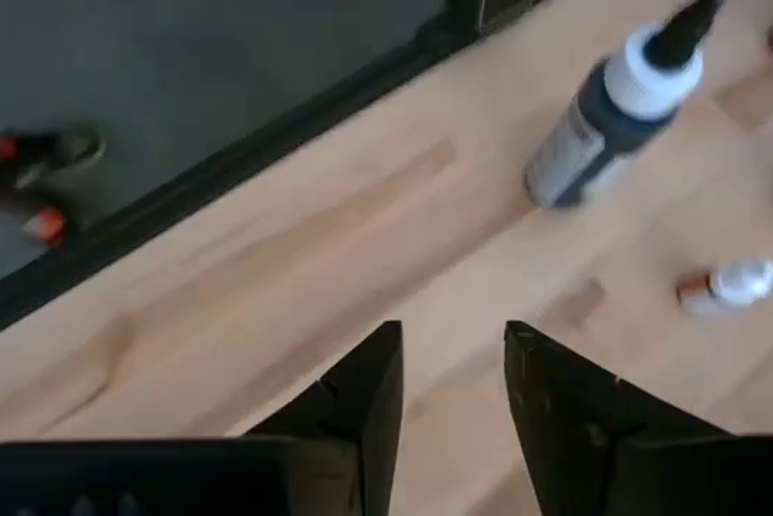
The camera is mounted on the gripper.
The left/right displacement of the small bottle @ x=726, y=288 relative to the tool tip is 12 cm right.
